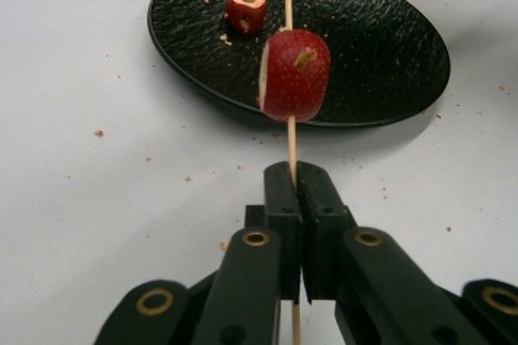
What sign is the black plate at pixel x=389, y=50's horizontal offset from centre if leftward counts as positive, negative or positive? negative
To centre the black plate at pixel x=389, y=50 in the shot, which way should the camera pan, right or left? right
